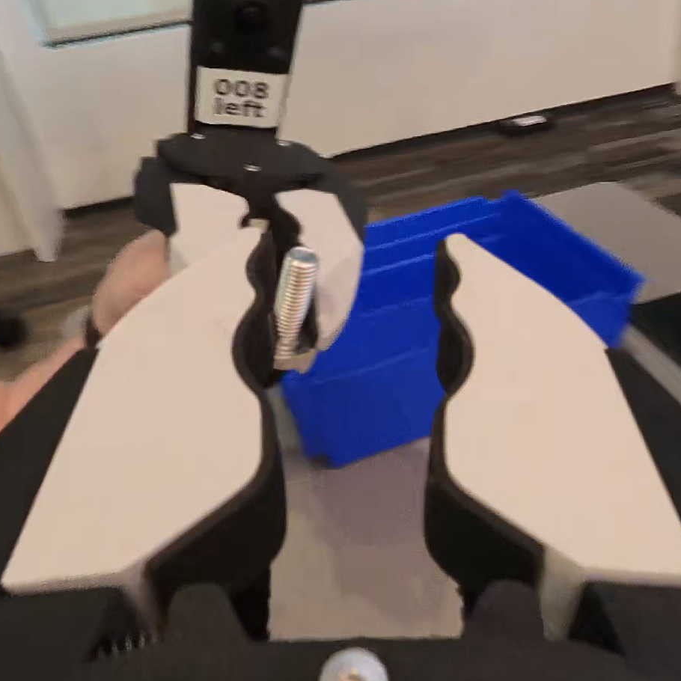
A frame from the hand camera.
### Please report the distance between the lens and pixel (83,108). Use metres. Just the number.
2.59

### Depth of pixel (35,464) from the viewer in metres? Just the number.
0.08

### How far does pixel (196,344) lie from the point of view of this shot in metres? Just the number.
0.10

